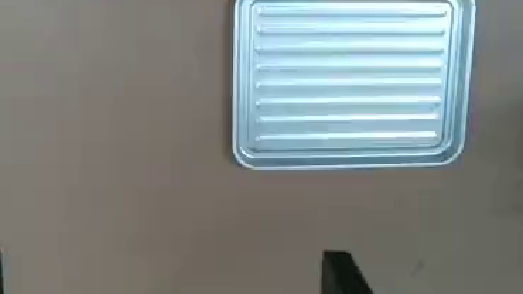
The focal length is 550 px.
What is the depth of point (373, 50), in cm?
58.7
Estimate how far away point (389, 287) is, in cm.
63.9
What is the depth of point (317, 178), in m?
0.610
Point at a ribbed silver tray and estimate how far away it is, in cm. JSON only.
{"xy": [354, 72], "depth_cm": 59.0}
